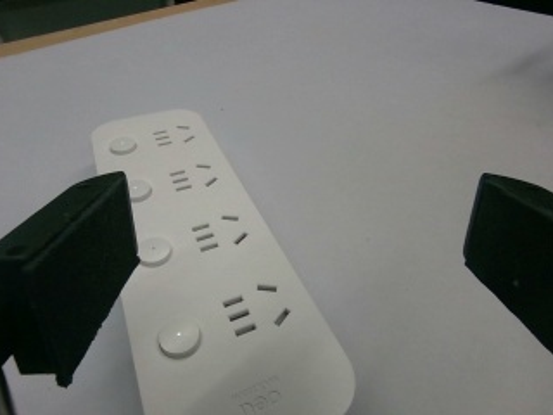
1. how far apart the round button at 180,336 and the white power strip at 239,353
In centimetres, please.
2.2 centimetres
2. Let's figure out how wide the round button at 180,336 is. In centimetres, please.
1.4 centimetres
3. depth of the white power strip
In centimetres, please.
13.0 centimetres
